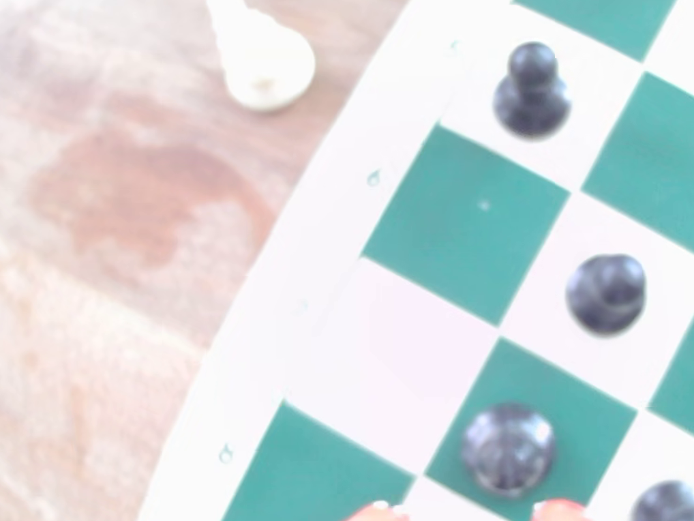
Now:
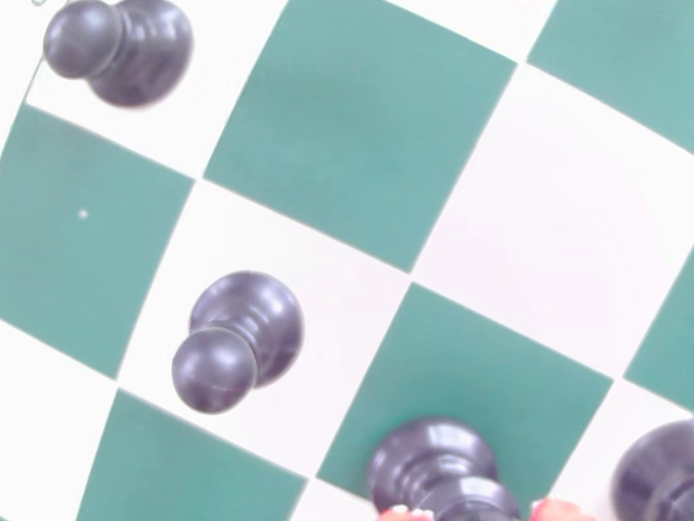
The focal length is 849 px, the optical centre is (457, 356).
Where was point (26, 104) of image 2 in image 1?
[439, 125]
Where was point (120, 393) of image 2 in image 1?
[501, 339]
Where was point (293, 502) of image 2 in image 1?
[625, 431]
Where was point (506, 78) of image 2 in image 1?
out of view
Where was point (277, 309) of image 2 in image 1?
[633, 277]
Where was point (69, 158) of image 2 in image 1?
[476, 167]
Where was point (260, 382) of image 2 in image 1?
[618, 326]
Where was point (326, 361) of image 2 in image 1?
[657, 323]
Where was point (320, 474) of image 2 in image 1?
[650, 408]
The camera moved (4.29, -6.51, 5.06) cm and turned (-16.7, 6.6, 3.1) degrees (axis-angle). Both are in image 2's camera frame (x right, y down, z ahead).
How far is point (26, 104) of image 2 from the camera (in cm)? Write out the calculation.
Match in image 1: (439, 125)
Lens distortion: too large to triangulate
Depth: about 11.8 cm
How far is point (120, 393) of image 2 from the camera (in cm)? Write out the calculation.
Match in image 1: (501, 339)
Lens distortion: too large to triangulate
Depth: about 13.3 cm
